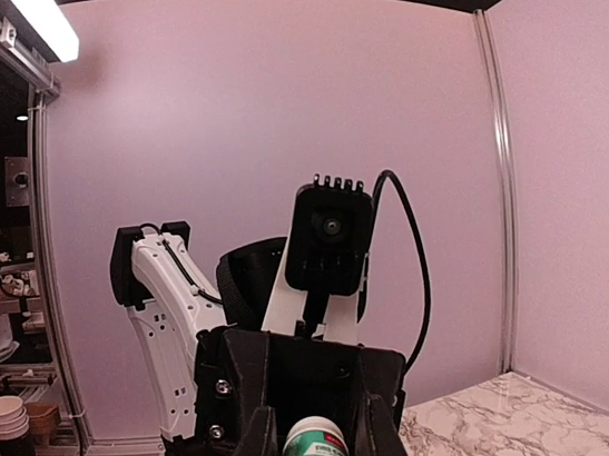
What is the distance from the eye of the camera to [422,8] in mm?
816

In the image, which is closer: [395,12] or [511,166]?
[395,12]

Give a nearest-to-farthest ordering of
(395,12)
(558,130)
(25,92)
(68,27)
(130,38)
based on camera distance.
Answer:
(68,27) < (25,92) < (130,38) < (558,130) < (395,12)

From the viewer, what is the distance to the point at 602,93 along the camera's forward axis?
0.57 metres

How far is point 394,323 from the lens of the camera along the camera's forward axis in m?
0.81

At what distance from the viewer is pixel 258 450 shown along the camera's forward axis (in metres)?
0.07

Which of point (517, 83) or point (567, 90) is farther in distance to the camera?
point (517, 83)

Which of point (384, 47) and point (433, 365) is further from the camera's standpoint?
point (433, 365)

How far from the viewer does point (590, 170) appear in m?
0.63

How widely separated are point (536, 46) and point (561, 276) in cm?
53.5

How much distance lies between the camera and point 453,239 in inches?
33.43

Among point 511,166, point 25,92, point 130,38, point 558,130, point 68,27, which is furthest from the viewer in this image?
point 511,166

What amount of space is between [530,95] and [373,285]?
1.932 feet

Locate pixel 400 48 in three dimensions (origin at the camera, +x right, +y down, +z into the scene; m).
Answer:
(0.221, -0.413, 0.800)

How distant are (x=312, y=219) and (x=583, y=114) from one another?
0.77 meters

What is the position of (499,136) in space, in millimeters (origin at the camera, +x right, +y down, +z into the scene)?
(495, -233, 872)

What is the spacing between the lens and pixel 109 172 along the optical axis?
64.9 centimetres

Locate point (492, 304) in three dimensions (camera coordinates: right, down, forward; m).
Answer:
(0.481, 0.195, 0.890)

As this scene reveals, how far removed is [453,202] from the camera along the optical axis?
0.85m

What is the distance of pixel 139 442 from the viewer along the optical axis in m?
0.66

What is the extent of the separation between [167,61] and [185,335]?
558mm

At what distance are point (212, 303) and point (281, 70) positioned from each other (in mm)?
537

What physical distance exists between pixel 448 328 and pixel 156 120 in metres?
0.79
